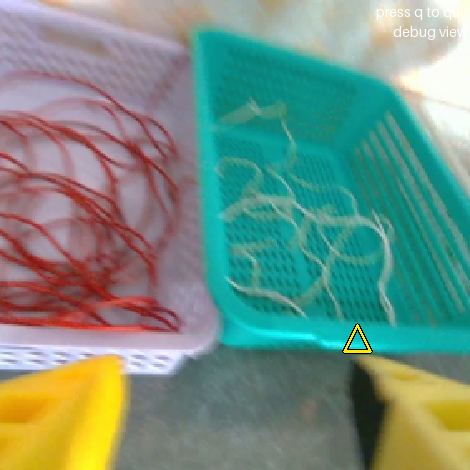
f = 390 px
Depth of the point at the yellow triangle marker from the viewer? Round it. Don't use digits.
Twenty-two centimetres.
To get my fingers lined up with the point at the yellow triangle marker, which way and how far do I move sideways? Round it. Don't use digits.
Right seven centimetres.
